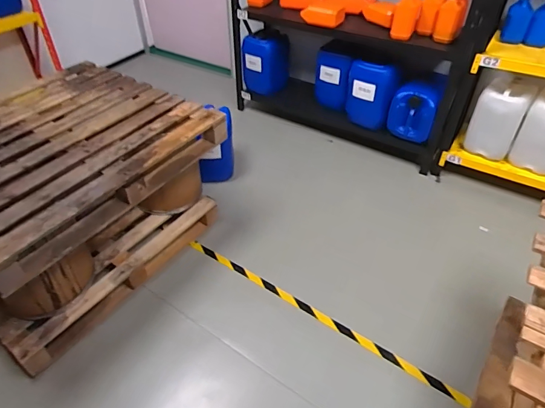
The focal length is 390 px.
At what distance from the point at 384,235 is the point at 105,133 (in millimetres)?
1649

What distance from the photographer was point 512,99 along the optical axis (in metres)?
2.02

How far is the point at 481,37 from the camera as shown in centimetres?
190.0

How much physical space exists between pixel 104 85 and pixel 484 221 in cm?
216.6

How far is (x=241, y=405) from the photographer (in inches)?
61.50

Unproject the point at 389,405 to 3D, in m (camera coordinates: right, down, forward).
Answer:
(0.428, 0.739, 1.546)

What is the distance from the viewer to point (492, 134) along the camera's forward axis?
87.07 inches

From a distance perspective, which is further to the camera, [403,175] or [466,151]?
[403,175]

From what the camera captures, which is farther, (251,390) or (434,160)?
(434,160)

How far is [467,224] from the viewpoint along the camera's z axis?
7.217 feet

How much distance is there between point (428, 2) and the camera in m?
1.99

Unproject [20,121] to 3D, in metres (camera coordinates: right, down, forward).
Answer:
(-1.173, -0.387, 1.702)

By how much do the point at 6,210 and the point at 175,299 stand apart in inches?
32.38

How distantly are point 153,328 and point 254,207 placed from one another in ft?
3.21

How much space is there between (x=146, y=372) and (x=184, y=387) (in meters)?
0.18

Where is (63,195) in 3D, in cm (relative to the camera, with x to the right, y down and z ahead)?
(-75.1, -3.2, 134.9)

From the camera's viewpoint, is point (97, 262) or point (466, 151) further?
point (466, 151)

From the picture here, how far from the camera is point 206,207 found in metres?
2.04

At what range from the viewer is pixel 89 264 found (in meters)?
1.72

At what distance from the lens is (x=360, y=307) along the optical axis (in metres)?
2.13

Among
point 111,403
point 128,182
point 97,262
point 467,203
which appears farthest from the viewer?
point 467,203

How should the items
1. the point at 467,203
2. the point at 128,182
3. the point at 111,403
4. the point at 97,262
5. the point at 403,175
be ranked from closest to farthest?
1. the point at 128,182
2. the point at 111,403
3. the point at 97,262
4. the point at 467,203
5. the point at 403,175

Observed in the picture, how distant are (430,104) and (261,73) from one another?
3.939ft
